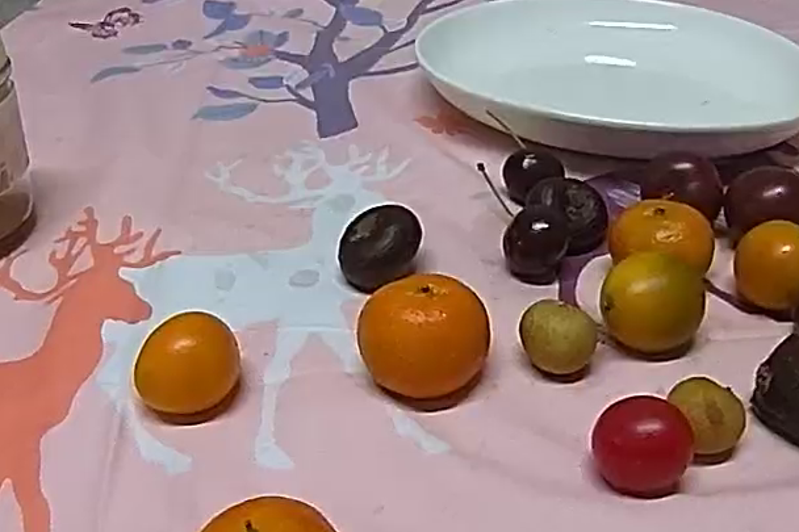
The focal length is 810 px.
### Once the picture is given a quarter turn to the right, is the dark round fruit seen at (379,246) positioned higher or lower than the red cherry tomato seen at (641,435)?
higher

### Is the dark round fruit seen at (379,246)'s center x pixel coordinate greater than the red cherry tomato seen at (641,435)'s?
no

### A scanner reads this picture one horizontal line at a time, beginning with the top line. Which of the red cherry tomato seen at (641,435) or the dark round fruit seen at (379,246) does it reach first?
the dark round fruit

